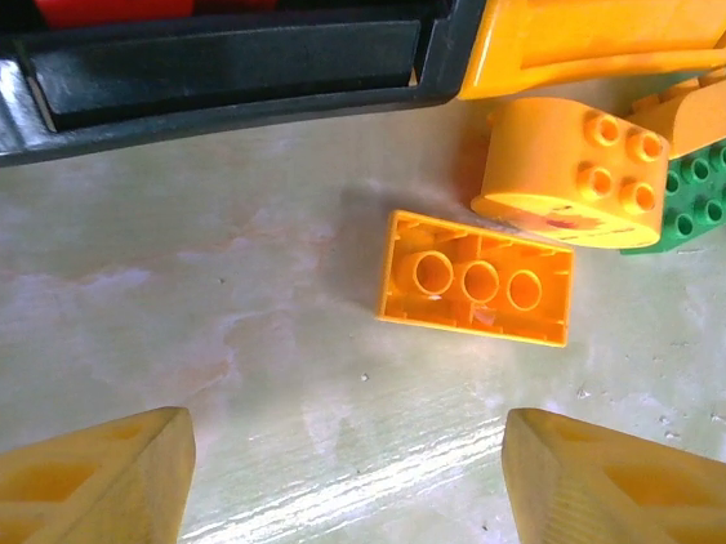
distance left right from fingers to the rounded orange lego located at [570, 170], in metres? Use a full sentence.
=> The lateral shift required before the jaws line up with the rounded orange lego located at [570, 170] is 0.064 m to the right.
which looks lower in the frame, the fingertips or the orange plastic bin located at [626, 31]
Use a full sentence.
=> The fingertips are lower in the frame.
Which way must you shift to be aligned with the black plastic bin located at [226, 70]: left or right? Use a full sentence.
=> To reach the black plastic bin located at [226, 70], the hand has to go left.
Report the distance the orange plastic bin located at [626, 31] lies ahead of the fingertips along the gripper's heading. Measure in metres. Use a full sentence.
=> The approach depth from the fingertips to the orange plastic bin located at [626, 31] is about 0.101 m.
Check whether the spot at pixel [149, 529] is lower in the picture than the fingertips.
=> Yes.
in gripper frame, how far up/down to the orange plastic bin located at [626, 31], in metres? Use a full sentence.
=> The gripper's vertical error to the orange plastic bin located at [626, 31], expressed in its own frame, is 0.054 m up.
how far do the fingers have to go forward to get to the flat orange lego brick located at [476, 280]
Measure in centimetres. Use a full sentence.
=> To be level with the flat orange lego brick located at [476, 280], the gripper must still advance 6.4 cm.
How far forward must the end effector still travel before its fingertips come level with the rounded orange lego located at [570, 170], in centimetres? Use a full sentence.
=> Counting only the direction the gripper points, the rounded orange lego located at [570, 170] is ahead of the jaw tips by 7.1 cm.
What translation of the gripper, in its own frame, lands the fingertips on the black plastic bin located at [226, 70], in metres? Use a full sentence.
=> The TCP reaches the black plastic bin located at [226, 70] after a tool-frame translation of 0.029 m to the left, 0.050 m up and 0.052 m forward.
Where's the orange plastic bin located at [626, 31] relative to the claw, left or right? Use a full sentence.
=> The lateral correction needed for the orange plastic bin located at [626, 31] is to the right.
